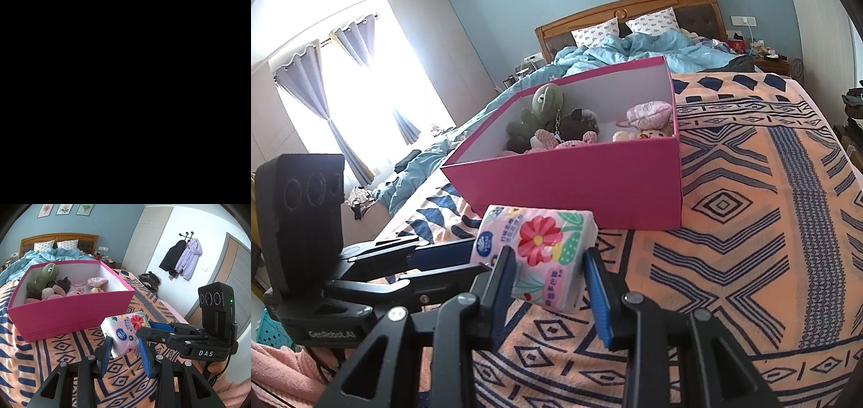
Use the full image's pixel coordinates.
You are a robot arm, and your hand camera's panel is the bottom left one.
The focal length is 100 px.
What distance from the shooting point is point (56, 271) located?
22.3 cm

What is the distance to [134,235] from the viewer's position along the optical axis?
5.853 ft

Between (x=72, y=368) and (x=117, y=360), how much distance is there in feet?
0.499

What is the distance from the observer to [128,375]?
0.182 metres

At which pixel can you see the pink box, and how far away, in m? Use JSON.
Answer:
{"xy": [70, 312], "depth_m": 0.164}

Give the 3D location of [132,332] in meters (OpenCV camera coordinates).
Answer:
(0.008, 0.025, 0.132)

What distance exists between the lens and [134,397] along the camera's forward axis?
0.142 meters

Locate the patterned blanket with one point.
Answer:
[46, 361]

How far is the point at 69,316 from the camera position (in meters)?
0.170

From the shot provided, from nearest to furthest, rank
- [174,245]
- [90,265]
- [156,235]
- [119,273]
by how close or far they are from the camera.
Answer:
[90,265] < [119,273] < [174,245] < [156,235]

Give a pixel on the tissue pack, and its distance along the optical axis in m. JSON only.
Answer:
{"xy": [125, 332], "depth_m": 0.127}

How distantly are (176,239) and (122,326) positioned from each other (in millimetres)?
1878

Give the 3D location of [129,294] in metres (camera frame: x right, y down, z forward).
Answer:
(0.008, -0.049, 0.233)

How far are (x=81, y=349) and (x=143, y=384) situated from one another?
0.161 metres

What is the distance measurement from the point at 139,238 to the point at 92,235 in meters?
1.062

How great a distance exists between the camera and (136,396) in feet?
0.478

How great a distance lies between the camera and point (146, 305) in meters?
0.413

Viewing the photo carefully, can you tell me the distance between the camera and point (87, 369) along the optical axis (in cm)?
6.1

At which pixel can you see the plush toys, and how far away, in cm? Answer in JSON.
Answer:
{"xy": [49, 285], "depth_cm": 22.0}

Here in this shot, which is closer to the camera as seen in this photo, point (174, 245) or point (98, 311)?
point (98, 311)

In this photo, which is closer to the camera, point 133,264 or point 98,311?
point 98,311
